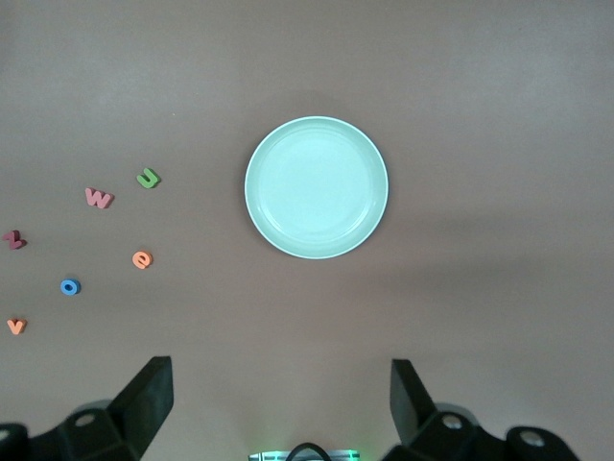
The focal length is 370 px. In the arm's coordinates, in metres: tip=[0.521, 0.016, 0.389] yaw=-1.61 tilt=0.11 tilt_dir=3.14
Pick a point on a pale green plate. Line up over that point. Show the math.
Pale green plate: pixel (317, 187)
Spot straight below the gripper: (297, 213)
Gap right in the image ~ 0.029 m
Gap up in the image ~ 0.038 m
Image right, in the arm's axes = (cos(yaw), sin(yaw)) = (cos(-1.61), sin(-1.61)) = (-0.039, -0.999)
Image up, in the arm's axes = (-sin(yaw), cos(yaw)) = (0.999, -0.039)
Move = gap right * image right + gap up * image up = 0.029 * (-0.039, -0.999) + 0.038 * (0.999, -0.039) = (0.037, -0.030) m
Target = tip + move = (0.521, 0.016) + (0.037, -0.030) = (0.558, -0.014) m
Distance to move = sqrt(0.037**2 + (-0.030)**2) = 0.048 m
Lined up to begin with (within 0.02 m)? 0.048 >= 0.02, so no
